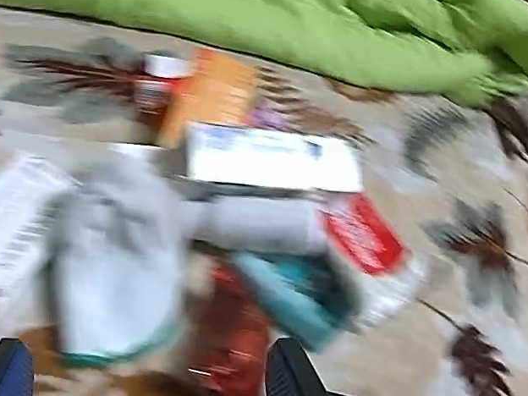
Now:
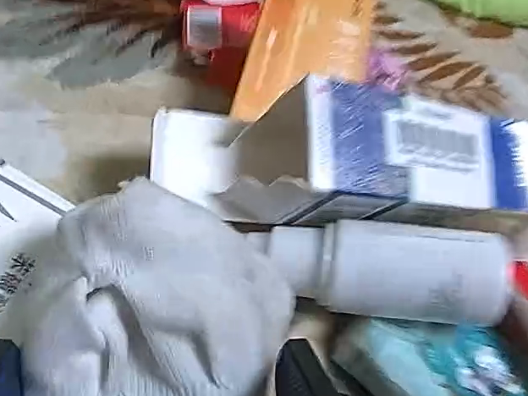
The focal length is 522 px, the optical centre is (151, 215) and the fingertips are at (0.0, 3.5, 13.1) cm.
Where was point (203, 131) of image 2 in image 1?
[144, 154]
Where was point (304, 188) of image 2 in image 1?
[192, 180]
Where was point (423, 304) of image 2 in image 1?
[267, 241]
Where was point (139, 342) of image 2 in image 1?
[122, 230]
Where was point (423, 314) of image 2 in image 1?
[267, 247]
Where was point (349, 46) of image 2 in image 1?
[238, 104]
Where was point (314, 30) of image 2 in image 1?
[212, 94]
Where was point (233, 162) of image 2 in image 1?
[160, 171]
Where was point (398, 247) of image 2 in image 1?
[252, 210]
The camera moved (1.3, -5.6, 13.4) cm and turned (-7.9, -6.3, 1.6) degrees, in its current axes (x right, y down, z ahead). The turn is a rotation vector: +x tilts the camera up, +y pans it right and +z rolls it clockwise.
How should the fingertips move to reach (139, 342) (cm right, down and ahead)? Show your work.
Same point in image 1: (122, 230)
Lens distortion: small
With the camera's turn undone = (122, 230) rotated by (7.9, 6.3, -1.6) degrees = (179, 158)
Shift in y = 158 - 342 = -184 px
Pixels from centre = 158 - 215 = -57 px
Depth = (focal length · move down - pixels from centre · move ahead) / shift = (522 · (-5.6) - (-57) · 13.4) / (-184) = (-2923.2 - (-763.8)) / (-184) = -2159.4 / (-184) = 11.7 cm
Right of the camera = (x - centre x) · depth / focal length = (139 - 151) · 11.7 / 522 = -0.3 cm
Down from the camera = (y - centre y) · depth / focal length = (342 - 215) · 11.7 / 522 = 2.8 cm
Offset = (right, down, depth) - fingertips = (-0.3, 2.8, 11.7) - (0.0, 3.5, 13.1) = (-0.3, -0.7, -1.4) cm
Would the fingertips close on that exact spot? yes
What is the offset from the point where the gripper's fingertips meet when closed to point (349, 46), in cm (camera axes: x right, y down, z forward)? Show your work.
Same point in image 1: (238, 104)
Lens distortion: too large to triangulate
Depth by eye ≈ 18.7 cm
Right of the camera ≈ 7.8 cm
Down from the camera ≈ -6.7 cm
Offset = (right, down, depth) - fingertips = (7.8, -6.7, 18.7) - (0.0, 3.5, 13.1) = (7.8, -10.2, 5.6) cm
Would the fingertips close on that exact spot? no
